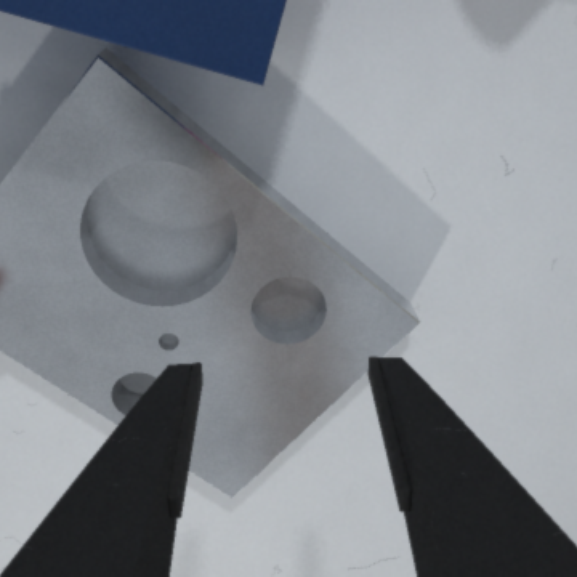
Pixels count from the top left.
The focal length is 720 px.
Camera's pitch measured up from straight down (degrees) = 26
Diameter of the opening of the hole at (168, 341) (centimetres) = 0.6
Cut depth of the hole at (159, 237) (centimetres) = 1.1
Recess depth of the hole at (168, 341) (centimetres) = 0.4
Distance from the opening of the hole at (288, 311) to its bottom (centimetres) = 0.8
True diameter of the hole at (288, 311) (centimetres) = 2.3
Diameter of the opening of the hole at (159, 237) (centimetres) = 4.4
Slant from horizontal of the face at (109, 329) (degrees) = 0
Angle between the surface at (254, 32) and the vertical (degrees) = 90
